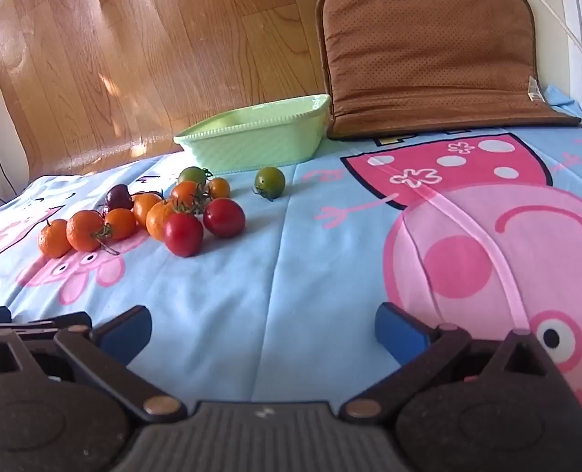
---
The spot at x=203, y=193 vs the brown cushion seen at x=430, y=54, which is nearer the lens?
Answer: the spot at x=203, y=193
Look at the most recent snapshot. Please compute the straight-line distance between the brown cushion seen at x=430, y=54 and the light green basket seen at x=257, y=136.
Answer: 32.7 cm
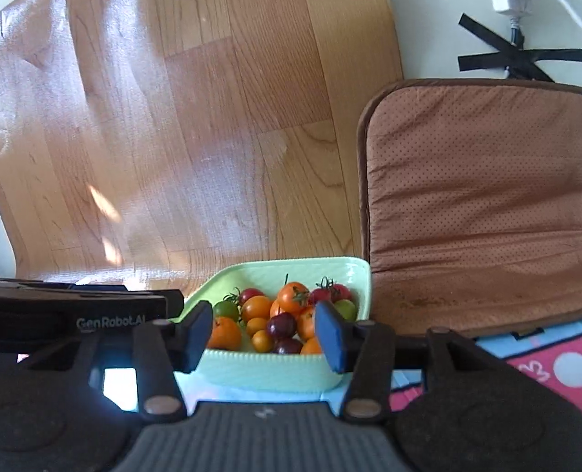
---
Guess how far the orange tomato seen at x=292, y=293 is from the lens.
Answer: 30.4 cm
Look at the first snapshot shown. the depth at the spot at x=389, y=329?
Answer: 12.9 cm
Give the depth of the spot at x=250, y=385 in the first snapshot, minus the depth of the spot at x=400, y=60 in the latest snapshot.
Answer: -18.7 cm
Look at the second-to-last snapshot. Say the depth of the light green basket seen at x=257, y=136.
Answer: 33.3 cm
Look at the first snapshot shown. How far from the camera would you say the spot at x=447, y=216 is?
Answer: 21.0 cm
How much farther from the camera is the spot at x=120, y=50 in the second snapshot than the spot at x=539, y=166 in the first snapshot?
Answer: 11.4 cm
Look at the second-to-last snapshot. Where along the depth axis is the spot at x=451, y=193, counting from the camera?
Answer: 23.5 cm
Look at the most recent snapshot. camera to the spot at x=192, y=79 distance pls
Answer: 35.7 cm
